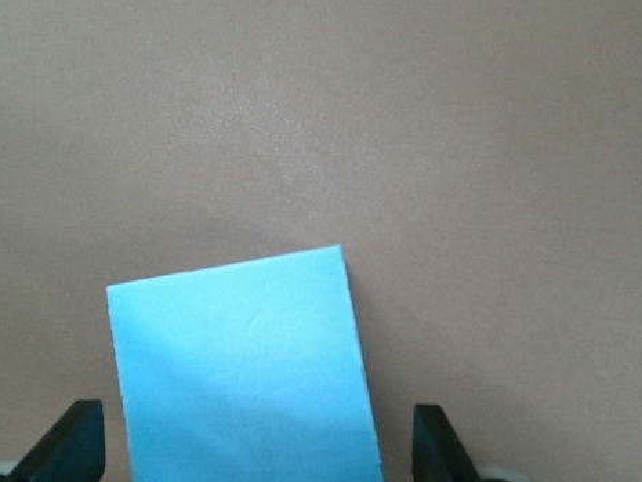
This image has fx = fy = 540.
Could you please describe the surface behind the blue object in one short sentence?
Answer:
It is a smooth, brownish-grey surface with a faint sheen.
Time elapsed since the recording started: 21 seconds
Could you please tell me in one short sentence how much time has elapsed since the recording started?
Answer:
21 seconds have elapsed since the recording started.
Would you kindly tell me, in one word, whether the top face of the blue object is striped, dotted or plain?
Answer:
Plain
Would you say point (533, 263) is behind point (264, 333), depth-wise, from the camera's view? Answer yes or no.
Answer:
Yes.
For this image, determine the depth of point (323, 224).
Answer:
It's roughly 0.193 m from the lens.
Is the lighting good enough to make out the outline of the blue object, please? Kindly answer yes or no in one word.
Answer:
Yes
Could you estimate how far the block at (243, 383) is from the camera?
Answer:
Close to 0.129 m.
